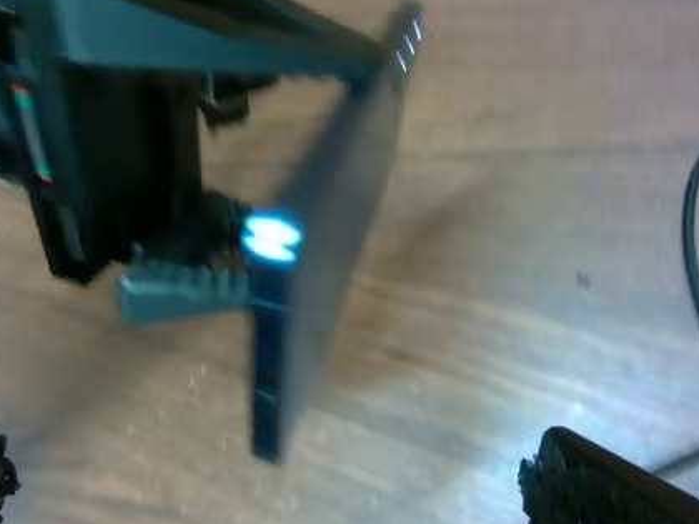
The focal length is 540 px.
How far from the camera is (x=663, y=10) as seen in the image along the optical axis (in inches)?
13.39

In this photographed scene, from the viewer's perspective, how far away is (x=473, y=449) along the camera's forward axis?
0.894ft

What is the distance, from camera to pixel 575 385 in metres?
0.272

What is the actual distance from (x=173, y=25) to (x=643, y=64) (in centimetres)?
29.9

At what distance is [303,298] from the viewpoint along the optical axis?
10.3 centimetres

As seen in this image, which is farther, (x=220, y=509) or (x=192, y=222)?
(x=220, y=509)

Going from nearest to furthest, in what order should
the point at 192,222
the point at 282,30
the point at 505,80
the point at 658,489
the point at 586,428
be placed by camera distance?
the point at 658,489, the point at 282,30, the point at 192,222, the point at 586,428, the point at 505,80

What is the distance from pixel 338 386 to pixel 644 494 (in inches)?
9.33

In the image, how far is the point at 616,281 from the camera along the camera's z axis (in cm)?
28.6

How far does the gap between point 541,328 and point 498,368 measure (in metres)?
0.029

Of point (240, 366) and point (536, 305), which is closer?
point (536, 305)

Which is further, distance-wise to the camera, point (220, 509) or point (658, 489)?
point (220, 509)

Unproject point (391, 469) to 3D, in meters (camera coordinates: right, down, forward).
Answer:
(0.020, 0.105, 0.279)

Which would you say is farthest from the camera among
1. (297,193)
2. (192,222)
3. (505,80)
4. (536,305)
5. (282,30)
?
(505,80)

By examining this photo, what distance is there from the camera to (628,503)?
76 millimetres

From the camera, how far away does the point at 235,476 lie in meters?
0.300

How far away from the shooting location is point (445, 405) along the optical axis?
0.934 ft

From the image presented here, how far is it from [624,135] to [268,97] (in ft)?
0.788

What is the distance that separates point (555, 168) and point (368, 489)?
0.663ft

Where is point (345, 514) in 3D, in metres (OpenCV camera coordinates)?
(-0.003, 0.128, 0.277)

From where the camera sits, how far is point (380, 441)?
11.27 inches

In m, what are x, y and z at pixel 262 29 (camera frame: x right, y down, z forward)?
(-0.022, -0.057, 0.130)

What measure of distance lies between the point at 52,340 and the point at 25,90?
0.992 ft
